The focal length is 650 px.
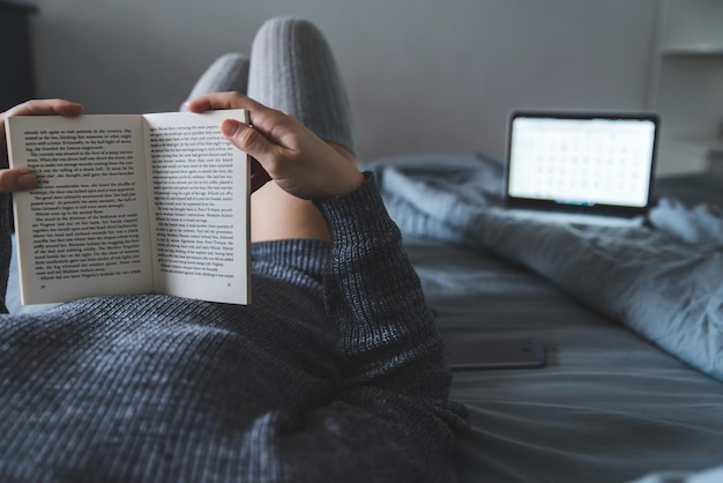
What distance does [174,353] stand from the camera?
1.59 ft

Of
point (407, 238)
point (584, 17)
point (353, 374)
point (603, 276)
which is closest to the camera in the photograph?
point (353, 374)

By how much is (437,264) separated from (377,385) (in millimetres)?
631

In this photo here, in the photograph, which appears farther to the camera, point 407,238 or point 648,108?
point 648,108

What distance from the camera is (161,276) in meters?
0.60

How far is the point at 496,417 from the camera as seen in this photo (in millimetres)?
691

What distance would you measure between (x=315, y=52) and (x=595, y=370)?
633mm

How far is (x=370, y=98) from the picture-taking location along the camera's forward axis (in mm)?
2275

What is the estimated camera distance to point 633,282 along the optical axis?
957 millimetres

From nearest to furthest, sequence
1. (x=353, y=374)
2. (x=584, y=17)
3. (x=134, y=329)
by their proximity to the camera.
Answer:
(x=134, y=329)
(x=353, y=374)
(x=584, y=17)

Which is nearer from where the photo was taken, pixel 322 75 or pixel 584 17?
pixel 322 75

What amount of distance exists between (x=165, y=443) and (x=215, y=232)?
0.20 meters

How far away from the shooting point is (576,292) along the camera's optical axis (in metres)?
1.03

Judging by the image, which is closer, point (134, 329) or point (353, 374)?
point (134, 329)

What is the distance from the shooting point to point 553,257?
1.09 meters

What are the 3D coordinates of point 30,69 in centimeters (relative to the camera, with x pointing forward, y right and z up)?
(189, -96, 50)

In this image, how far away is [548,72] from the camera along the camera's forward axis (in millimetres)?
2412

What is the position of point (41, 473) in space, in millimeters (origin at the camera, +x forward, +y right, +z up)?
(402, -198, -143)

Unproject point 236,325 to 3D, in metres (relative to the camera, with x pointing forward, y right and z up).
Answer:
(0.60, -0.12, -0.08)

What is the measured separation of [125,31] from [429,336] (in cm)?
172

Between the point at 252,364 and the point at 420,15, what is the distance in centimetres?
195

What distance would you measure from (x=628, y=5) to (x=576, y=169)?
1228mm

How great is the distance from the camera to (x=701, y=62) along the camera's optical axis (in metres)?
2.54
